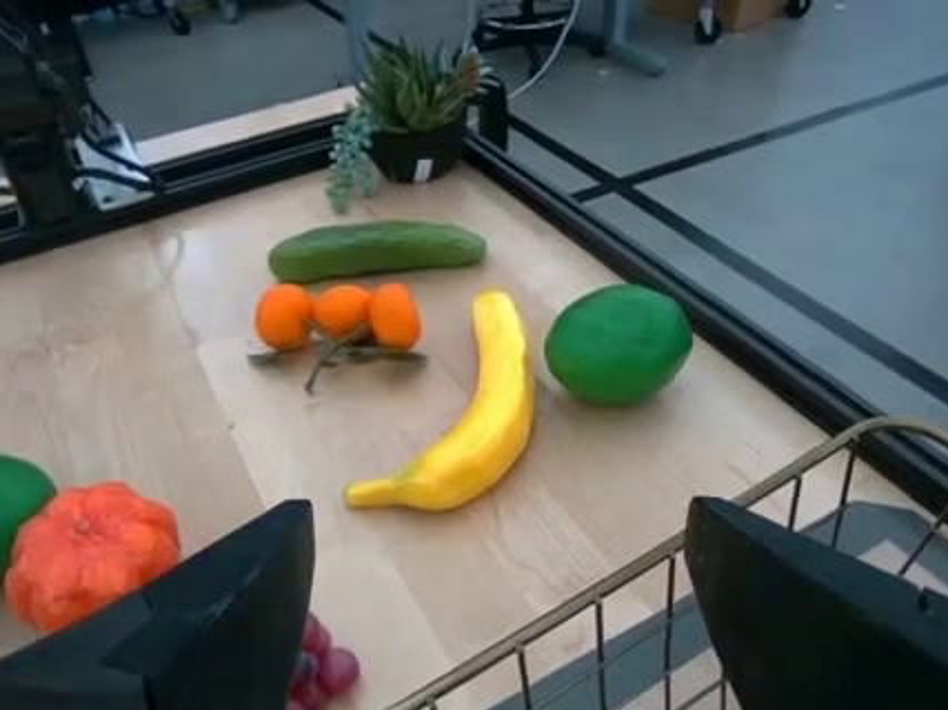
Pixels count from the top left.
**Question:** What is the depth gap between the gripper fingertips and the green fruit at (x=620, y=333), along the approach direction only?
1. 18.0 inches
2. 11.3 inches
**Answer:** 2. 11.3 inches

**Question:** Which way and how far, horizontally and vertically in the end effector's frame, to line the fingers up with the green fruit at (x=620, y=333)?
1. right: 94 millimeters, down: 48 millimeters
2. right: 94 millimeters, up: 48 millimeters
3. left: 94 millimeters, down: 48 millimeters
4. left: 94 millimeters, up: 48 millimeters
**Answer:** 1. right: 94 millimeters, down: 48 millimeters

